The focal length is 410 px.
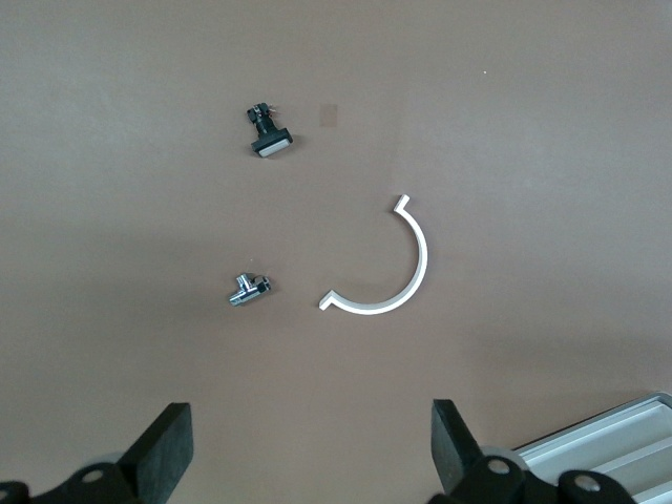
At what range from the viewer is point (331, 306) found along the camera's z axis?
58.3 centimetres

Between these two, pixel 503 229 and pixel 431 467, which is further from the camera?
pixel 431 467

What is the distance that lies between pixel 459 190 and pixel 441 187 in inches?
0.99

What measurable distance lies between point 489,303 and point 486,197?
15.2 cm

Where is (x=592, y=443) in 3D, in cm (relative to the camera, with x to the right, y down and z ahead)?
(36.8, 27.2, 58.6)

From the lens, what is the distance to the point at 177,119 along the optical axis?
21.30 inches

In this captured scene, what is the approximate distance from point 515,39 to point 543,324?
0.395 meters

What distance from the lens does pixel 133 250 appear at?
1.863ft

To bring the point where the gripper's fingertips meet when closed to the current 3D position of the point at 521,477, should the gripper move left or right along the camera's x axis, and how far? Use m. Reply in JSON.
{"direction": "right", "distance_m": 0.056}

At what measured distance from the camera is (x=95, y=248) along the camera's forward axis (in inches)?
22.33

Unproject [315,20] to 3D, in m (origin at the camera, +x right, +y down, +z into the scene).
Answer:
(-0.031, -0.306, 0.523)

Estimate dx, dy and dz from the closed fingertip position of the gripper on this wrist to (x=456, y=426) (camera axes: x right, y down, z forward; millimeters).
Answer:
(47, -9, -38)

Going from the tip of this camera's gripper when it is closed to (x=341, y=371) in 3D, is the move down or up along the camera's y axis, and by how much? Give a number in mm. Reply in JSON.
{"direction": "down", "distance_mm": 106}

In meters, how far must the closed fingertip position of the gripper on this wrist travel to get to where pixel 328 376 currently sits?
0.450

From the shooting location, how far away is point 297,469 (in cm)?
62.3

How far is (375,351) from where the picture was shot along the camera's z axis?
0.594m

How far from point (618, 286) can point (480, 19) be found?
1.371 feet

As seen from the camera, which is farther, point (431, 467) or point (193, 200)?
point (431, 467)

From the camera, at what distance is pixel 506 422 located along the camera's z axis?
2.012ft

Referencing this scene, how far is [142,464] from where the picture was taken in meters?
0.114

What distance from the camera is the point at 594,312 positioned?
58.7 centimetres

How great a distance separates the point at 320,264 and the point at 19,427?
51.9cm

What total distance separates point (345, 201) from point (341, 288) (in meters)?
0.123

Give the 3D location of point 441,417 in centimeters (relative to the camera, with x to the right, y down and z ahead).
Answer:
(3.4, 5.3, 13.4)
